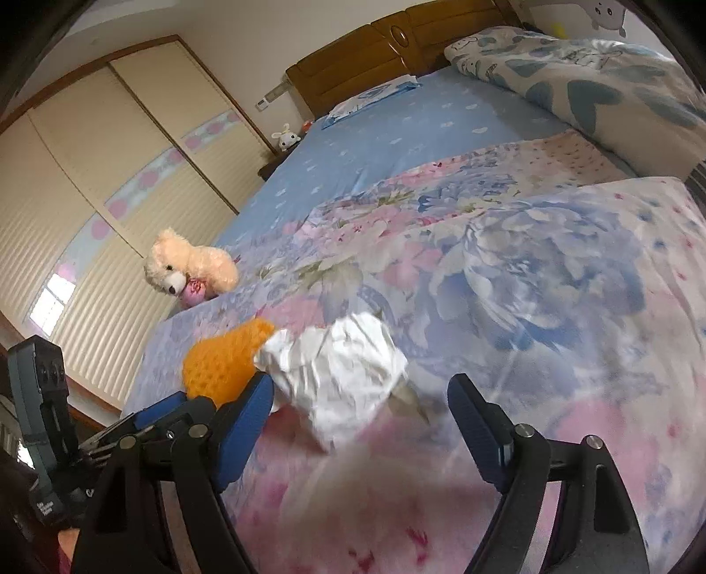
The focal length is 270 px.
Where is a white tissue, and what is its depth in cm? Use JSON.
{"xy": [336, 373], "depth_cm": 10.9}
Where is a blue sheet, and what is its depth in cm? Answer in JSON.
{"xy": [457, 114], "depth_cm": 59.5}
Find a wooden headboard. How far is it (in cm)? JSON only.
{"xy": [329, 76], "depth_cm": 151.3}
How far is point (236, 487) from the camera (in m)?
0.149
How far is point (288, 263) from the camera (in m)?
0.440
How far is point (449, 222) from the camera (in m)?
0.204
